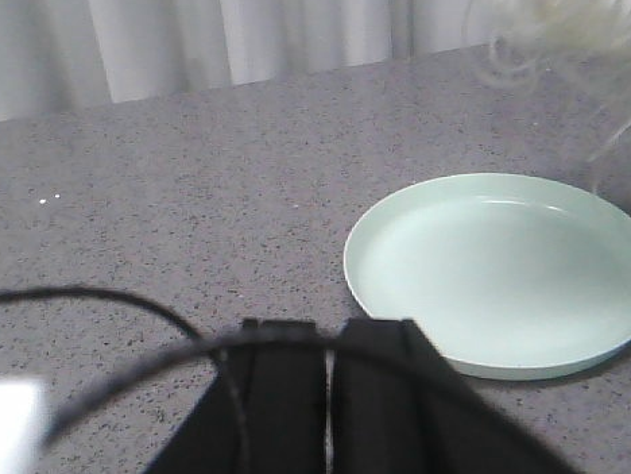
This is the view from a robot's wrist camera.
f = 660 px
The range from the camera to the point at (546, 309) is 14.8 in.
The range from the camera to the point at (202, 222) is 19.5 in.
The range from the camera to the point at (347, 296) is 16.1 in.
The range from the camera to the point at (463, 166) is 20.5 in.
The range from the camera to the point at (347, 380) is 3.9 in.
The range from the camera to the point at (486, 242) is 17.0 in.
